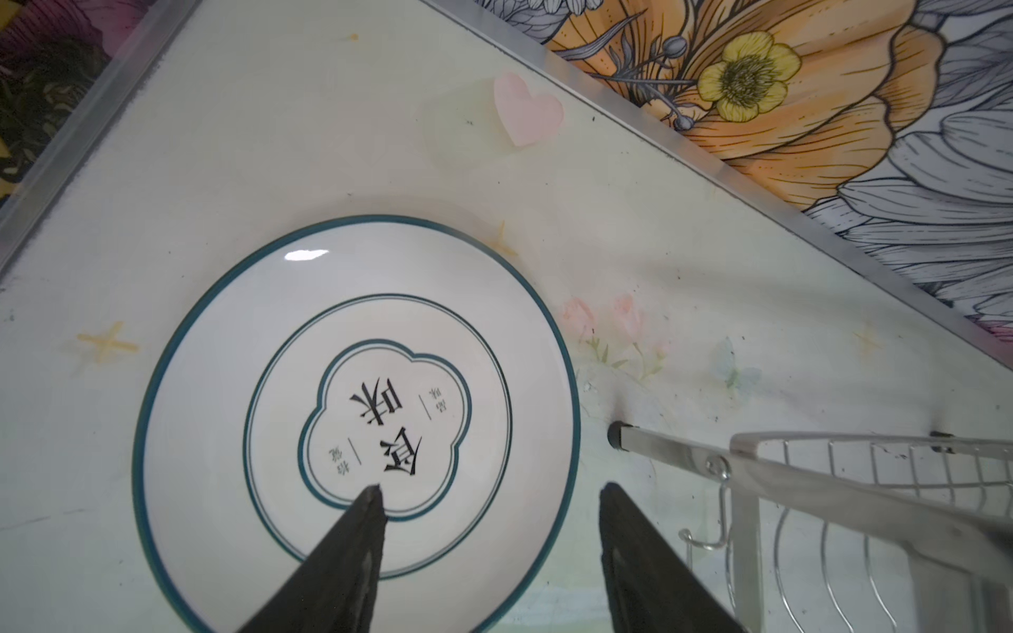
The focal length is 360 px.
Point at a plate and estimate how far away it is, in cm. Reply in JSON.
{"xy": [367, 359], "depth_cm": 18.9}
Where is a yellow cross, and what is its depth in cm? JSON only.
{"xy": [107, 341], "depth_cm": 16.6}
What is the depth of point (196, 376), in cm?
15.8
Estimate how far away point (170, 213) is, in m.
0.179
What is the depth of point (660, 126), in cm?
29.5
